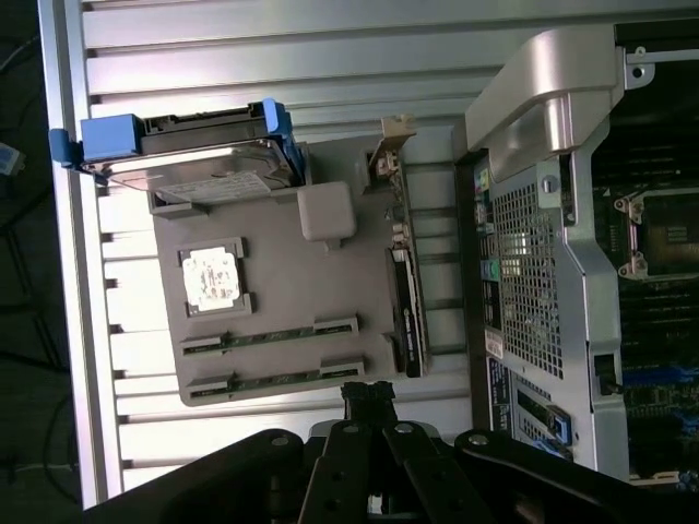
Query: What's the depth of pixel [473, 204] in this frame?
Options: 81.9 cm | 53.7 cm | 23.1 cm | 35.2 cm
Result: 35.2 cm
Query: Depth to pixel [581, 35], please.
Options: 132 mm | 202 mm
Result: 202 mm
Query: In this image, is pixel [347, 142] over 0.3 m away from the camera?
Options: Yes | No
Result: Yes
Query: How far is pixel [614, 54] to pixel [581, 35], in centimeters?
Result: 1.8 cm
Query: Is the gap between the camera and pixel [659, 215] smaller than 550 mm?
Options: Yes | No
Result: Yes
